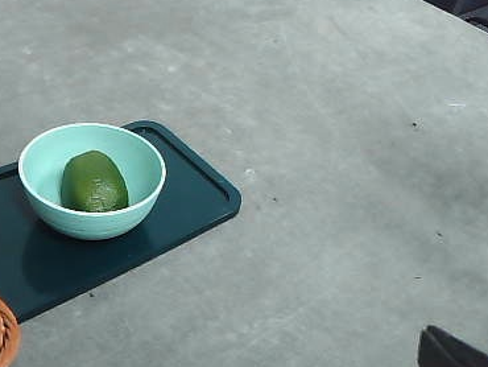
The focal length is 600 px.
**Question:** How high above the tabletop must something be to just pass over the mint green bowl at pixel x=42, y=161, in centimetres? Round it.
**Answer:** 5 cm

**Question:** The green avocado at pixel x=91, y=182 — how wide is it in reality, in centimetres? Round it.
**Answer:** 5 cm

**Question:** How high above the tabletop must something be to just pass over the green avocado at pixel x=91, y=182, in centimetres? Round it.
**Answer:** 5 cm

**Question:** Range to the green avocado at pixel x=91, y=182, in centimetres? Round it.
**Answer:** 51 cm

